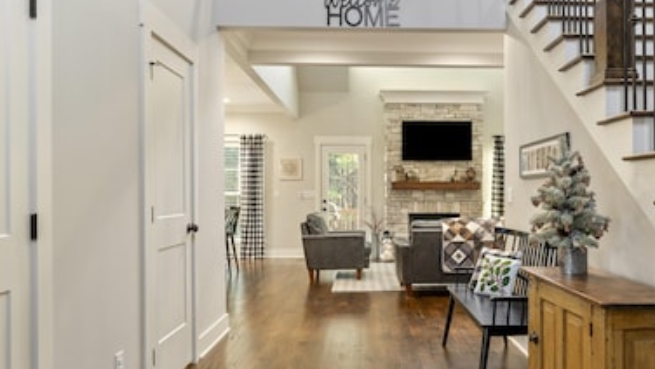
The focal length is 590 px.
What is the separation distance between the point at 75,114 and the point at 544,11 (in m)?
2.61

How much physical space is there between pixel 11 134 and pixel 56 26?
1.68 ft

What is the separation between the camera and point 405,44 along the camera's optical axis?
5867 millimetres

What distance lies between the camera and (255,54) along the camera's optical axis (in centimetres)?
627

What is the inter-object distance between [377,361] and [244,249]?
671 centimetres

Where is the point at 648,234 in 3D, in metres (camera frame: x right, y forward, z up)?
(1.28, 2.24, -0.20)

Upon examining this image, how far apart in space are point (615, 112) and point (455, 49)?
12.2 ft

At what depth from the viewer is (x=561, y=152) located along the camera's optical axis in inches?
115

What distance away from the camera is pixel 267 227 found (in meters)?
10.7

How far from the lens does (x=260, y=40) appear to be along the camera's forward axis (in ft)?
19.8

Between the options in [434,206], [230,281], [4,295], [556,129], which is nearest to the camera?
[4,295]

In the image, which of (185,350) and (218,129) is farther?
(218,129)

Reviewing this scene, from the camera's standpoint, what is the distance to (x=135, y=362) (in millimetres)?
3144

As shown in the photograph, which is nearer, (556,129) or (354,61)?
(556,129)

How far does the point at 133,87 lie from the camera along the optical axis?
10.3 ft

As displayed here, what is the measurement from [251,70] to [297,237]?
4.75 metres

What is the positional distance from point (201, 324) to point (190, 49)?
6.17 feet

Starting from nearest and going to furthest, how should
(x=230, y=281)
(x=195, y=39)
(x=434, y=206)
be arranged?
1. (x=195, y=39)
2. (x=230, y=281)
3. (x=434, y=206)

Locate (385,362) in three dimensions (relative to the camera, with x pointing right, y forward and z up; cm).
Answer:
(40, 394, -119)

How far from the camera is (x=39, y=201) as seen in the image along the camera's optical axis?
2249 mm

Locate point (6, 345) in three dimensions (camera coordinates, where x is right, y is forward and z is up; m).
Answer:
(-1.06, 2.11, -0.54)

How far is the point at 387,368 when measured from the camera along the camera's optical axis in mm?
3821

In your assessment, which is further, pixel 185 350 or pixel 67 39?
pixel 185 350
